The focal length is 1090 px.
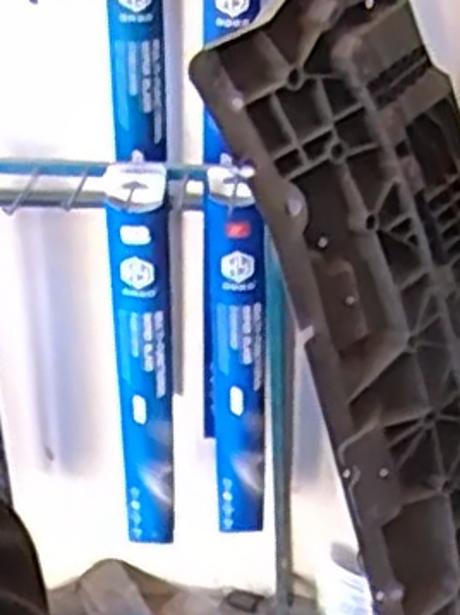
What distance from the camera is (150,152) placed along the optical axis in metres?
1.269

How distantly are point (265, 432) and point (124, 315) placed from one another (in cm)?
23.9

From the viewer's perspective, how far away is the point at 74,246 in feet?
4.619

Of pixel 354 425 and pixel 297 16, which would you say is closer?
pixel 297 16

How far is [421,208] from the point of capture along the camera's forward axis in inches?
48.01

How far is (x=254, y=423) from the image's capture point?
1.361 metres

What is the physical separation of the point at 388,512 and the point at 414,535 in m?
0.085

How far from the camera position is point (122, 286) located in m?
1.226

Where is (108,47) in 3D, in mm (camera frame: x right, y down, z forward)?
(-131, -283, 1206)

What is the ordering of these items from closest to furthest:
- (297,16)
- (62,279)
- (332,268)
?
(297,16) < (332,268) < (62,279)

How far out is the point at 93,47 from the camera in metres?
1.211

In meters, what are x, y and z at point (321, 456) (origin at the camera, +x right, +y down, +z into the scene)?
(0.137, 0.221, 1.601)

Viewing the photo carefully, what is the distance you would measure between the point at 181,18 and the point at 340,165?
246mm

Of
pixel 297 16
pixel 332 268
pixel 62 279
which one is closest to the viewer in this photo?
pixel 297 16

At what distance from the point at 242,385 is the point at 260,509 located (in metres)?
0.210

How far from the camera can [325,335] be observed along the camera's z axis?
1.185 meters

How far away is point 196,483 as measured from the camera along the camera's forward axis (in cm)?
179.6

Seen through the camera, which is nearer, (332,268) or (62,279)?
(332,268)

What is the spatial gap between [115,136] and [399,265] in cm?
35.8

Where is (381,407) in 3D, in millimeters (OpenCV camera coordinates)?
(178, 118, 1260)

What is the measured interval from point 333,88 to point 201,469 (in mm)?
821

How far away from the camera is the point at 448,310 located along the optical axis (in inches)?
50.60

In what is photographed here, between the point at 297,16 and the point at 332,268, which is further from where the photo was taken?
the point at 332,268
